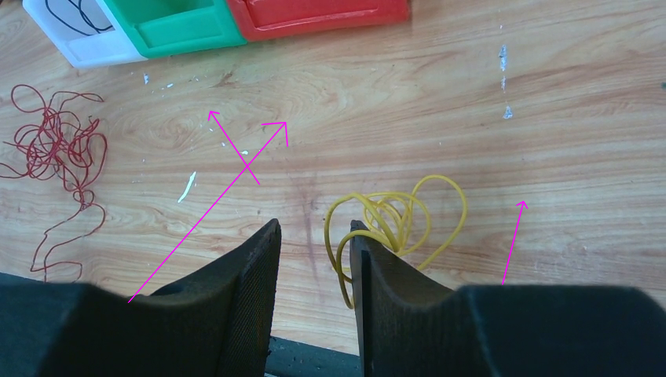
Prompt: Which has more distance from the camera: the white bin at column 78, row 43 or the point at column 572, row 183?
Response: the white bin at column 78, row 43

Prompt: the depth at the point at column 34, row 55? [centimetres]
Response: 48.0cm

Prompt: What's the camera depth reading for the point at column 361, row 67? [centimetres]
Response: 23.1cm

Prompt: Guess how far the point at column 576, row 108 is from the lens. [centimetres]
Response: 17.0cm

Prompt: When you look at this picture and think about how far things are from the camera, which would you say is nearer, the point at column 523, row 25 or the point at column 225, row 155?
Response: the point at column 523, row 25

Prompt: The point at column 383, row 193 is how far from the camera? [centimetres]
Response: 21.5cm

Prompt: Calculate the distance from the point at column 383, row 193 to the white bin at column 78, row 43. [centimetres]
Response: 34.0cm

